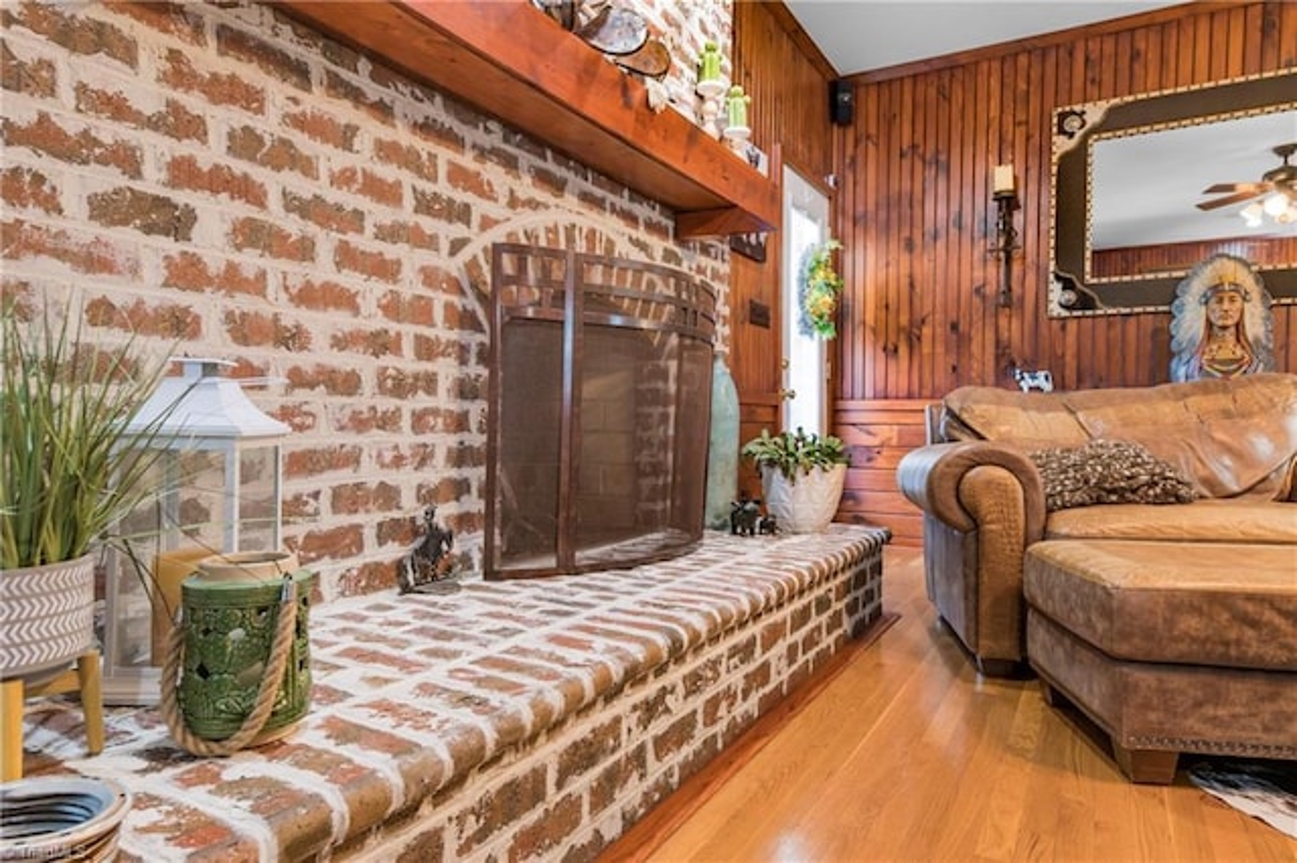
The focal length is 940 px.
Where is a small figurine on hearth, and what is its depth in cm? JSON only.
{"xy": [428, 560], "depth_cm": 196.4}
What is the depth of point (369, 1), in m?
1.634
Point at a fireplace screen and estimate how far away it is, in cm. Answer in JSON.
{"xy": [594, 414], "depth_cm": 218.3}
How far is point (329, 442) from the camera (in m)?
1.798
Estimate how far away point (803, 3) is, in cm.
395.7
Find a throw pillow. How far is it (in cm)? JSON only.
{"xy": [1109, 477], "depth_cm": 259.0}
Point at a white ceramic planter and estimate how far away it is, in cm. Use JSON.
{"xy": [803, 497], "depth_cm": 296.7}
